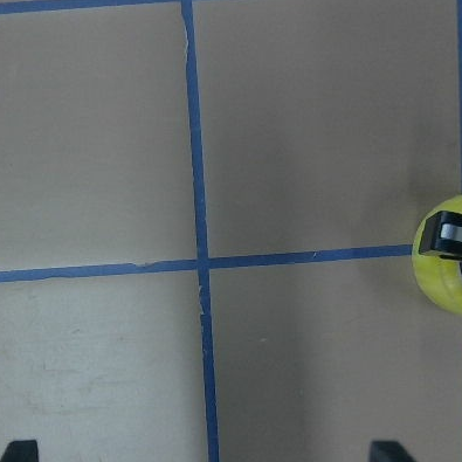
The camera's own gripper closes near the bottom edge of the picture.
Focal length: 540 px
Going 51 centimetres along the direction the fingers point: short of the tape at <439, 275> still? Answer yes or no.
no

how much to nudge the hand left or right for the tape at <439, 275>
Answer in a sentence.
Lining my fingers up with the tape at <439, 275> takes a sideways move of 22.1 centimetres to the right.

